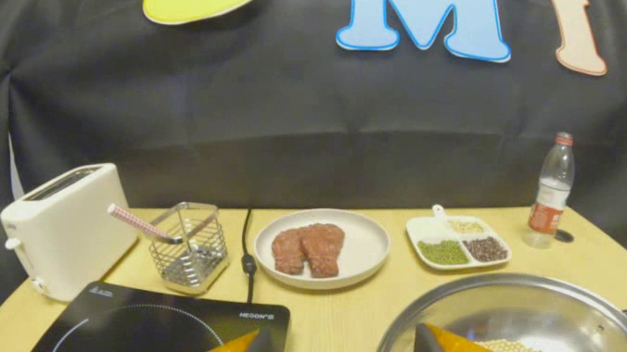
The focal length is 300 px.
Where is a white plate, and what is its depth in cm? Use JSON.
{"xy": [368, 244], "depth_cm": 49.7}
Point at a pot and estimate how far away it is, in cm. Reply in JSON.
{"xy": [533, 310], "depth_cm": 26.5}
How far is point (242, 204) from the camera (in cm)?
63.3
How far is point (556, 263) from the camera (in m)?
0.420
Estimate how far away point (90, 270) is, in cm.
34.7
